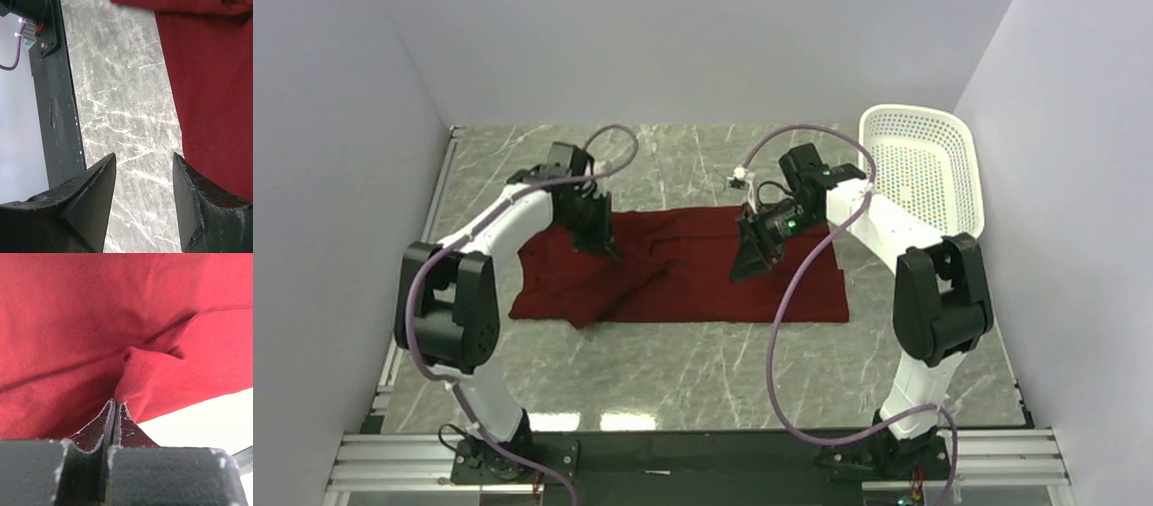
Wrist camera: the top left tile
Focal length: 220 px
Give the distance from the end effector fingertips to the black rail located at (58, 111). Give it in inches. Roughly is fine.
approx 13 inches
